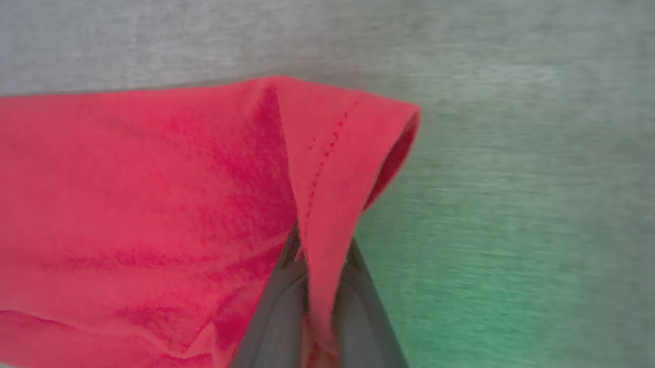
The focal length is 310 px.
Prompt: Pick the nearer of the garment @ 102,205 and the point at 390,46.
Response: The point at 390,46.

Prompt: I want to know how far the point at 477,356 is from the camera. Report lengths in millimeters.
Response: 104 mm.

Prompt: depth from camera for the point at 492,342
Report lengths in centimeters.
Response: 10 cm.

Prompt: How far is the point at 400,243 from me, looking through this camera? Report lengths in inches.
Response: 4 in.

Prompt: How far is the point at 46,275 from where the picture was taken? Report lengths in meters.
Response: 0.13 m.

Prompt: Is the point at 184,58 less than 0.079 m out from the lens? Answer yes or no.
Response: No.

